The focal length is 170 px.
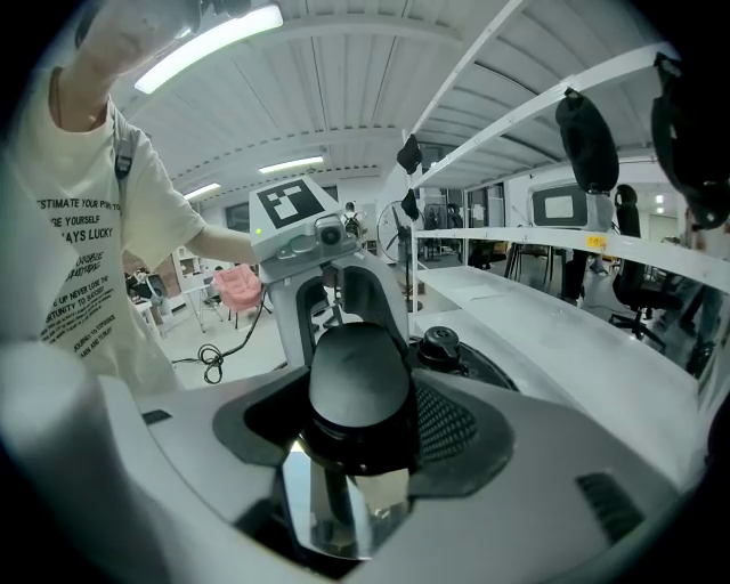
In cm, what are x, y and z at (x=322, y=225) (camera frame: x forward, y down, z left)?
(15.2, -5.7, 3.7)

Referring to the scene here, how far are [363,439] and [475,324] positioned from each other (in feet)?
5.93

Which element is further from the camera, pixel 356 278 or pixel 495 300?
pixel 495 300

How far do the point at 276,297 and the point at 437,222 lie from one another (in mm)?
5314

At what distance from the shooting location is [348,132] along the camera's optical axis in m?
2.36

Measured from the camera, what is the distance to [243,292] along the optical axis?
2.49 m

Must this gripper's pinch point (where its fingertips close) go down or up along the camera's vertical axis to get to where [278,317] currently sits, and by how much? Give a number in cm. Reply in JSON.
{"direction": "up", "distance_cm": 2.7}

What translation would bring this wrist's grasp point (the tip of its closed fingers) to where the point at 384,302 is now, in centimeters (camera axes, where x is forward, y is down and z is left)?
(4.6, -3.9, -2.7)

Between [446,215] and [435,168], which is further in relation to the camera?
[446,215]

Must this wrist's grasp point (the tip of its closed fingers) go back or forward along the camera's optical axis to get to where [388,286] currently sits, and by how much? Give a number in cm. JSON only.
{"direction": "forward", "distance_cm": 5.3}

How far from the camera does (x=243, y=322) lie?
2.42 meters

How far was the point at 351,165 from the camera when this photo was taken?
13.221ft

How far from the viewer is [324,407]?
71mm

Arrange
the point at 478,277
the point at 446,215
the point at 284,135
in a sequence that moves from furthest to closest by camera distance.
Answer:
the point at 446,215 > the point at 284,135 > the point at 478,277

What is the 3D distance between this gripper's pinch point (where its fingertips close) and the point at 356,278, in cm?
9.3

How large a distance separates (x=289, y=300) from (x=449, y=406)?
13.5cm

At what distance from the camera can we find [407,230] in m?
2.13

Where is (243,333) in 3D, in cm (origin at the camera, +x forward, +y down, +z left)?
(210.8, 66.0, 166.5)

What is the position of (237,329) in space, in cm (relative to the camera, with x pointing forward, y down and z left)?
(222.4, 63.5, 185.9)

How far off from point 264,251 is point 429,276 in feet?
4.67

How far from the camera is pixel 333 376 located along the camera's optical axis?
8.7 cm

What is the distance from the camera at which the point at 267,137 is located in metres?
2.09

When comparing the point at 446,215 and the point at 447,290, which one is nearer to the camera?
the point at 447,290

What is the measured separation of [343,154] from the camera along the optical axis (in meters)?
3.31

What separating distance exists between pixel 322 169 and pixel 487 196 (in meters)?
5.37

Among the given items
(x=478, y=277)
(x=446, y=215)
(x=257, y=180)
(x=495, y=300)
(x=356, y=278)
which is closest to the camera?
(x=356, y=278)

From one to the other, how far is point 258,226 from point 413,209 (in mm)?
1482
